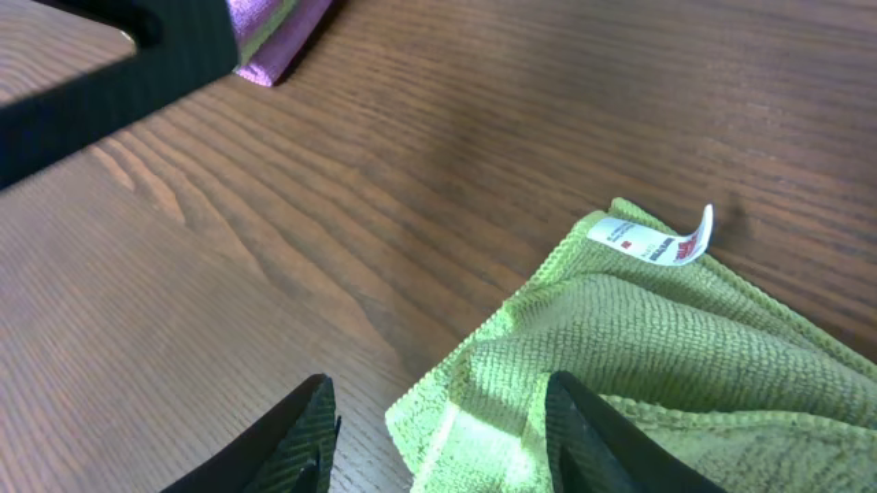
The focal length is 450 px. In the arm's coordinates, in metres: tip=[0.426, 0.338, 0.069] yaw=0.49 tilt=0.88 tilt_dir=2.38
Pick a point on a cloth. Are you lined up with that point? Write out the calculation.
Cloth: at (726, 375)
Where the gripper would land if lowered straight down: (480, 413)
Gap right in the image ~ 0.062 m
Gap up in the image ~ 0.008 m
Image right, in the arm's axes = (cos(yaw), sin(yaw)) = (cos(0.49), sin(0.49)) = (0.882, 0.471)
Image up, in the arm's axes = (-sin(yaw), cos(yaw)) = (-0.471, 0.882)
Move = gap right * image right + gap up * image up = 0.062 * (0.882, 0.471) + 0.008 * (-0.471, 0.882) = (0.051, 0.036) m
Target = tip + move = (0.426, 0.338) + (0.051, 0.036) = (0.477, 0.374) m
Distance to move = sqrt(0.051**2 + 0.036**2) = 0.062 m
Lined up (within 0.02 m)? 0.062 >= 0.02, so no
